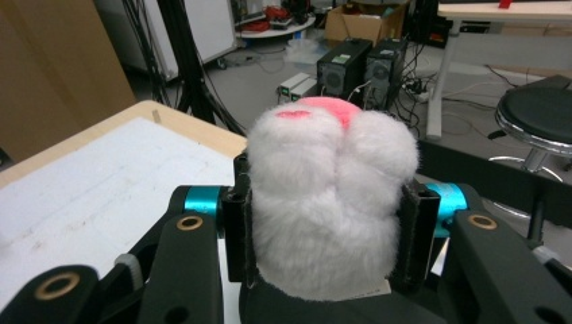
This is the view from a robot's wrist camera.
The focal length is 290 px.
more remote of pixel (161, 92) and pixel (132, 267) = pixel (161, 92)
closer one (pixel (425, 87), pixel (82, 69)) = pixel (82, 69)
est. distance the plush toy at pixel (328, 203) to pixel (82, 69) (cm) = 200
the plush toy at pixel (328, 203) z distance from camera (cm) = 8
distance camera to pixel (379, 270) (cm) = 8
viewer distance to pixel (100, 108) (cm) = 177
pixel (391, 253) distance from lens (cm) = 8
